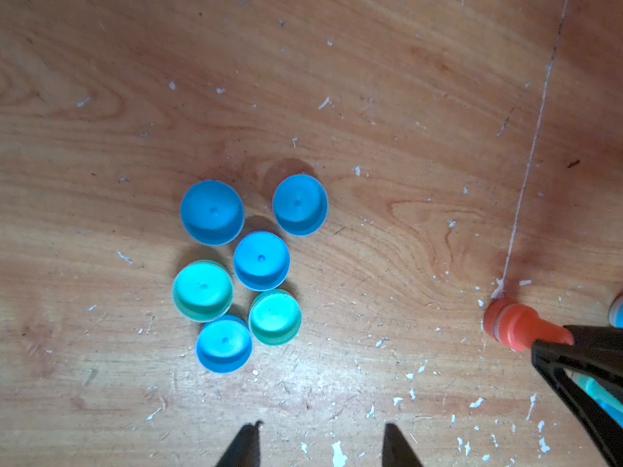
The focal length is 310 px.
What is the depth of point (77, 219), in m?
0.126
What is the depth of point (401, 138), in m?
0.155
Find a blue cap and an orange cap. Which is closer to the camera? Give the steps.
Blue cap: at (213, 210), depth ≈ 13.6 cm
Orange cap: at (514, 324), depth ≈ 18.4 cm
Comparison: 13.6 < 18.4
Closer: blue cap
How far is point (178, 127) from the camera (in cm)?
12.8
